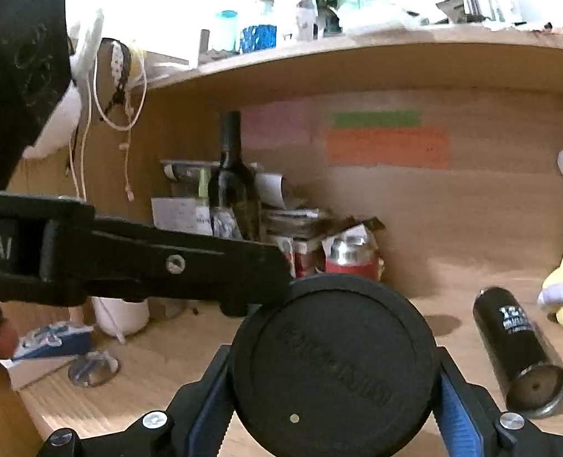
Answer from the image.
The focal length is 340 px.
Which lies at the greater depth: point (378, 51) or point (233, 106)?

Seen from the camera, of point (378, 51) and point (233, 106) the further one is point (233, 106).

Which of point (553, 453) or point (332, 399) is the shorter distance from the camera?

Between point (553, 453) and point (332, 399), the one more in the foreground is point (553, 453).

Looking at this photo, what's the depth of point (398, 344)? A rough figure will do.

Measured from the camera, point (398, 344) is 9 cm away.

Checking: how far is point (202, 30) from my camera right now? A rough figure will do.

Measured from the camera, point (202, 30) is 46 cm away.

